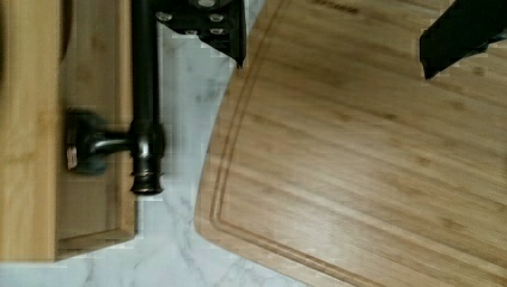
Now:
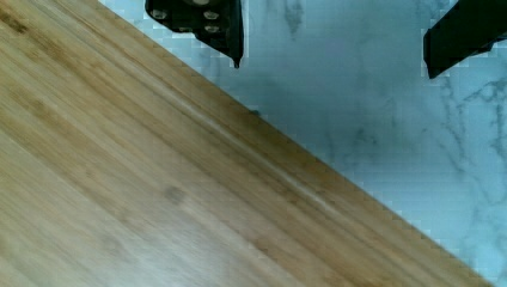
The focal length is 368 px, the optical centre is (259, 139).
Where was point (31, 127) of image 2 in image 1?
[382, 57]
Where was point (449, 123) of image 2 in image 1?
out of view
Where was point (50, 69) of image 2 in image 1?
[376, 23]
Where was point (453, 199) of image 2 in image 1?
out of view
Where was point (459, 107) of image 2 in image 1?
out of view
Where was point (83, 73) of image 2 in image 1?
[394, 19]
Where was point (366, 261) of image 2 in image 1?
out of view
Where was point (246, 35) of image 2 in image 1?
out of view
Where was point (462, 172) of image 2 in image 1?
out of view
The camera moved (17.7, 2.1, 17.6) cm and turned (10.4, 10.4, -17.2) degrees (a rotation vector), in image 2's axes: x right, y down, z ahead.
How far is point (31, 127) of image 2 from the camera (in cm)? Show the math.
Same point in image 1: (382, 57)
Lens distortion: small
Without the rotation = (382, 57) rotated by (-10.4, -10.4, 17.2) degrees = (318, 154)
Shift in x = 318 − 31 = 287 px
Pixels from centre = 318 − 259 = 59 px
Depth = (focal length × move right − pixels from centre × move ahead) ÷ shift = (368 × 17.7 − 59 × 17.6) ÷ 287 = (6513.6 − 1038.4) ÷ 287 = 5475.2 ÷ 287 = 19.1 cm
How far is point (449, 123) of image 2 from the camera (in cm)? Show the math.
Same point in image 1: out of view, so can't triangulate
Estimated depth ≈ 22.8 cm
